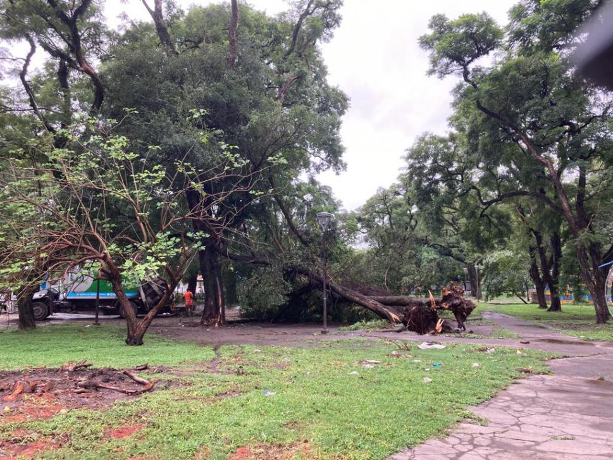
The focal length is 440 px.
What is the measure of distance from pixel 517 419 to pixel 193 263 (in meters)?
19.2

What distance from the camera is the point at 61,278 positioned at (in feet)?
31.7

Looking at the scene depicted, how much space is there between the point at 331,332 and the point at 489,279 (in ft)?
79.0

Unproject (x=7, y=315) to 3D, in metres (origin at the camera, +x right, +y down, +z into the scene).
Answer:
(-7.48, 2.14, 11.02)

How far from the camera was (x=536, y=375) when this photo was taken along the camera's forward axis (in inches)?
279

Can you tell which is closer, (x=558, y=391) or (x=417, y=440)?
(x=417, y=440)

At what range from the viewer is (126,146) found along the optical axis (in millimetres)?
11340

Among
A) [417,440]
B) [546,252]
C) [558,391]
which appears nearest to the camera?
[417,440]

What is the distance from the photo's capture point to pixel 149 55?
13.8 metres

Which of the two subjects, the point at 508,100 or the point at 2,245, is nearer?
the point at 2,245

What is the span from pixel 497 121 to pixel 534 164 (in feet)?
8.02

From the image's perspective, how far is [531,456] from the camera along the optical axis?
372cm

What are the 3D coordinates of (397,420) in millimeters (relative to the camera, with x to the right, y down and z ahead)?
(920, 1923, 4454)

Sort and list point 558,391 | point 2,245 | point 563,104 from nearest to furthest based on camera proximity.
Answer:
1. point 558,391
2. point 2,245
3. point 563,104

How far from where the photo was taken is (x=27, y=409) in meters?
4.78

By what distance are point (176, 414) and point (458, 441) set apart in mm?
2780

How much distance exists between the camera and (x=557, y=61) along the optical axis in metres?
15.7

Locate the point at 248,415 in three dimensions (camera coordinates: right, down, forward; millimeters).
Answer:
(-596, 1898, 4515)

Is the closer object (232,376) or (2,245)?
(232,376)

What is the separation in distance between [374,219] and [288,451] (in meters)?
36.2

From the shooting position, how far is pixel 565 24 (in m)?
14.4

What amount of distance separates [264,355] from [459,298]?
703cm

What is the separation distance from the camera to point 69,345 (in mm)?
10324
